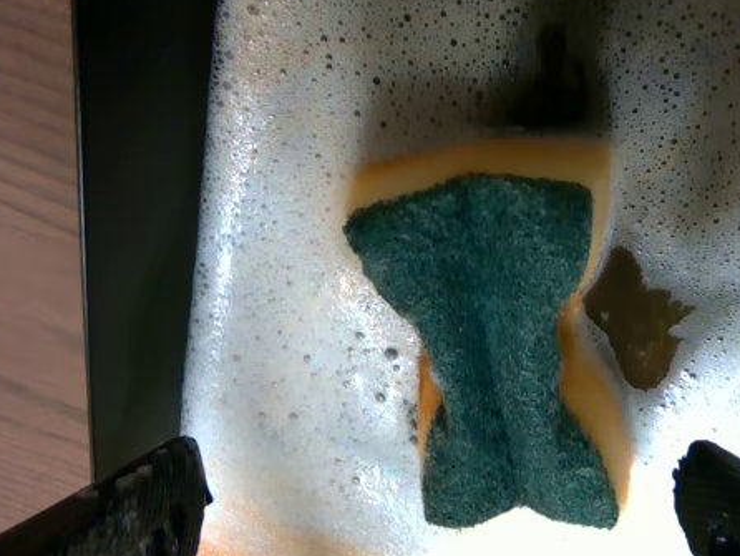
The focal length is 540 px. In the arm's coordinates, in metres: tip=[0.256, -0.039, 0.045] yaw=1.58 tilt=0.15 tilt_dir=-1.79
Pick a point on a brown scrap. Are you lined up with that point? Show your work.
Brown scrap: at (634, 317)
Where the gripper would land: (443, 423)
Error right in the picture: about 0.041 m
Error up in the picture: about 0.009 m
Picture right, in the arm's axes = (cos(yaw), sin(yaw)) = (cos(1.58), sin(1.58)) = (-0.009, 1.000)
Picture up, in the arm's axes = (-sin(yaw), cos(yaw)) = (-1.000, -0.009)
Move = error right * picture right + error up * picture up = 0.041 * (-0.009, 1.000) + 0.009 * (-1.000, -0.009) = (-0.009, 0.041) m
New position = tip + move = (0.256, -0.039) + (-0.009, 0.041) = (0.247, 0.002) m
Distance to move = sqrt((-0.009)^2 + 0.041^2) = 0.042 m
Lined up (within 0.02 m)? 0.042 >= 0.02, so no
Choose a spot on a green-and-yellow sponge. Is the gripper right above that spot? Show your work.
Green-and-yellow sponge: at (505, 360)
Where the gripper would land: (443, 423)
Error right in the picture: about 0.011 m
Error up in the picture: about 0.015 m
Picture right, in the arm's axes = (cos(yaw), sin(yaw)) = (cos(1.58), sin(1.58)) = (-0.009, 1.000)
Picture up, in the arm's axes = (-sin(yaw), cos(yaw)) = (-1.000, -0.009)
Move = error right * picture right + error up * picture up = 0.011 * (-0.009, 1.000) + 0.015 * (-1.000, -0.009) = (-0.015, 0.011) m
New position = tip + move = (0.256, -0.039) + (-0.015, 0.011) = (0.241, -0.028) m
Distance to move = sqrt((-0.015)^2 + 0.011^2) = 0.019 m
Lined up (within 0.02 m)? 0.019 < 0.02, so yes
